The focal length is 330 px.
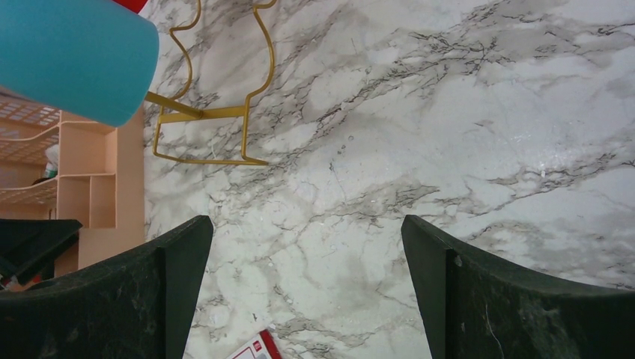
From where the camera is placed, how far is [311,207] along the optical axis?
351 mm

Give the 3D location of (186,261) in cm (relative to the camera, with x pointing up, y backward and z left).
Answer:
(-3.0, -12.1, 5.0)

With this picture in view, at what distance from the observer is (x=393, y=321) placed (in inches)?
11.68

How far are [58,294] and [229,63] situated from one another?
41.9cm

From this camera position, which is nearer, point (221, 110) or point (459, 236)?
point (459, 236)

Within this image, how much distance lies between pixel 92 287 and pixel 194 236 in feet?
0.185

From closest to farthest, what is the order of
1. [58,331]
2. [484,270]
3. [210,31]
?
[58,331], [484,270], [210,31]

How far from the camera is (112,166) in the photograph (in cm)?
52.4

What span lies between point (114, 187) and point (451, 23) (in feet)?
1.678

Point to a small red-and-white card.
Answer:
[251,350]

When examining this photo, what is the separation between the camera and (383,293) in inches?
11.96

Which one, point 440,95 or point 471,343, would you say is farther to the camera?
point 440,95

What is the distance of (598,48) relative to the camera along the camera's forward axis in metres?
0.242

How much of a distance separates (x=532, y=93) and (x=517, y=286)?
250 mm

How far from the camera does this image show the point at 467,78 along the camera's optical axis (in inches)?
11.25

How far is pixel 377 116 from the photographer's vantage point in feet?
1.064

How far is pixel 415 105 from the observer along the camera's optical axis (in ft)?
1.006

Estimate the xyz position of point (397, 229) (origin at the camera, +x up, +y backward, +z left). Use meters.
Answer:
(-0.045, -0.303, -0.073)
